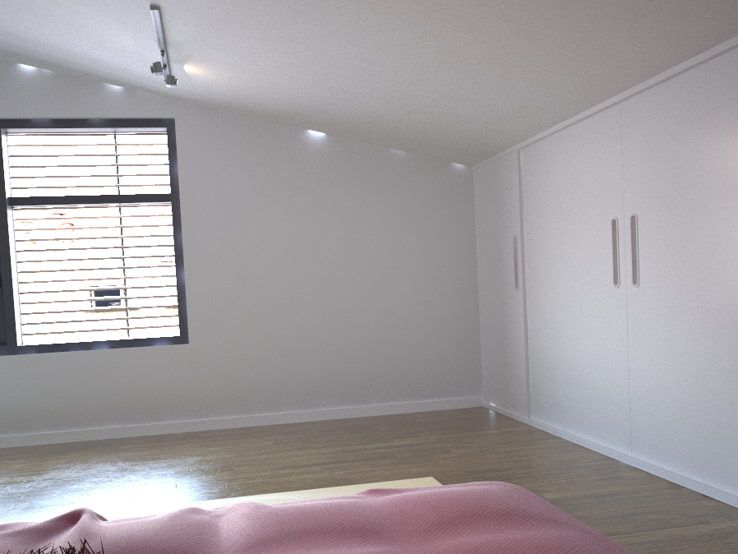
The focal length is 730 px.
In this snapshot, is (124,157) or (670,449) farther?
(124,157)

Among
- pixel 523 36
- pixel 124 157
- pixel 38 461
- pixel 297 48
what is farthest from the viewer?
pixel 124 157

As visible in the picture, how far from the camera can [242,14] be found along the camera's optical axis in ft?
10.9

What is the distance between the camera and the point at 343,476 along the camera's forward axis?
11.5 feet

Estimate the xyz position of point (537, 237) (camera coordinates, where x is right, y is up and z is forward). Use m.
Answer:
(1.02, 0.24, 4.44)

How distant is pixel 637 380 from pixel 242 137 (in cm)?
303

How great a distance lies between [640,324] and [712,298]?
511 millimetres

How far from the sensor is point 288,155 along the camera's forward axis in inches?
201

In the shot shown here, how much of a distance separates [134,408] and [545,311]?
2.76m

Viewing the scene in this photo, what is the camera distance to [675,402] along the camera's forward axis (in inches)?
125

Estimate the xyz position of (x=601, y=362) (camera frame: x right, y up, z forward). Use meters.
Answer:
(1.20, -0.44, 3.77)

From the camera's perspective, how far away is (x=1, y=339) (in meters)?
4.78

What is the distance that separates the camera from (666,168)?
320 cm

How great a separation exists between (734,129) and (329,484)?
226cm

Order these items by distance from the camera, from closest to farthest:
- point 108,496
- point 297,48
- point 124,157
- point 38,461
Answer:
point 108,496, point 297,48, point 38,461, point 124,157

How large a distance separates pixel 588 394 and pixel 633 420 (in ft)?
1.40

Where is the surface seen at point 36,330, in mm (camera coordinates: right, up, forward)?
(-2249, -358, 4873)

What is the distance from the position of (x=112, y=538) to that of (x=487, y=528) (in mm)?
693

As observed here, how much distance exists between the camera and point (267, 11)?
10.7 ft

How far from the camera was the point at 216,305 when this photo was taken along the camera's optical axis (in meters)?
4.97

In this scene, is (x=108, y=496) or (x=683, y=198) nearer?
(x=683, y=198)

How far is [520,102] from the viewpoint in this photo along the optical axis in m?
3.84
